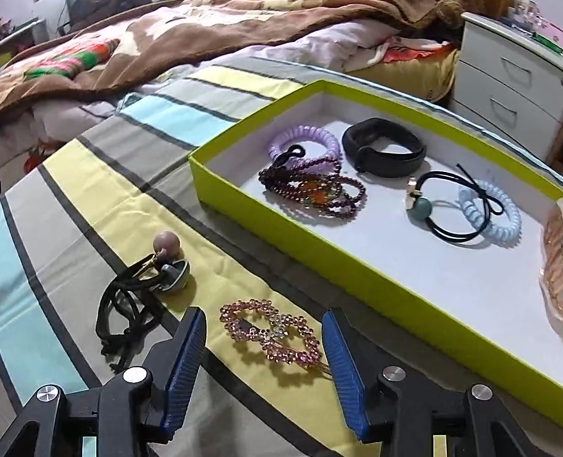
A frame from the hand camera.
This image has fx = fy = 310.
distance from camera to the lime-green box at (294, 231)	0.139 meters
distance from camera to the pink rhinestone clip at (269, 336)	0.134 meters
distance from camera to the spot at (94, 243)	0.170 meters
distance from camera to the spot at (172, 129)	0.255 meters
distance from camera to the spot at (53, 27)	1.502 meters
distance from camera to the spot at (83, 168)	0.225 meters
